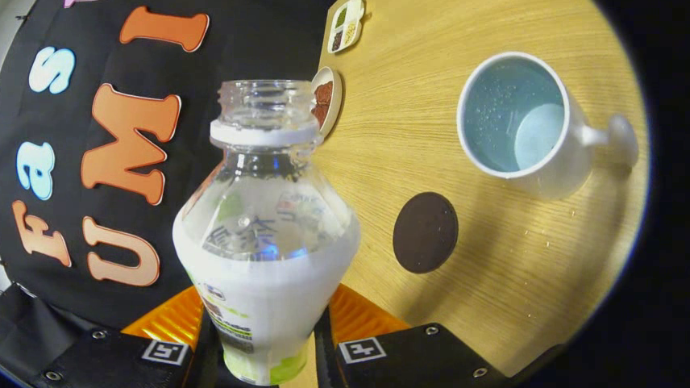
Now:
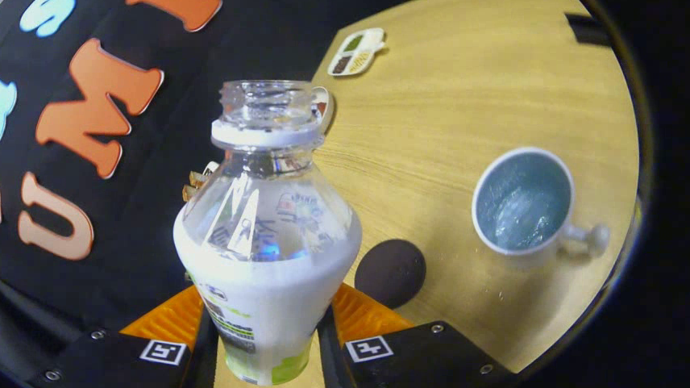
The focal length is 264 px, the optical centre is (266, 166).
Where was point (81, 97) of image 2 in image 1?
[112, 138]
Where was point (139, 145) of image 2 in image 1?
[179, 168]
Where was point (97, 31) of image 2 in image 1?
[105, 75]
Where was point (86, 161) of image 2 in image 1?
[135, 194]
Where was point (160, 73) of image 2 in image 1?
[176, 98]
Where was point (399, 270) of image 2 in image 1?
[432, 226]
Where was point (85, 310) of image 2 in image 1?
hidden
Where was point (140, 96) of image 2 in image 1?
[165, 123]
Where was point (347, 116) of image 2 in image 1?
[355, 87]
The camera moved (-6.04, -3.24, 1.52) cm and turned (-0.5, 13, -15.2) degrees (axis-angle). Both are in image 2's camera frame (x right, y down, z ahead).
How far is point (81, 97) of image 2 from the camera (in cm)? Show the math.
In image 1: (112, 138)
Lens distortion: too large to triangulate
Depth ≈ 57.1 cm
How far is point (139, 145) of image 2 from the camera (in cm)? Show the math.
In image 1: (179, 168)
Lens distortion: too large to triangulate
Depth ≈ 64.9 cm
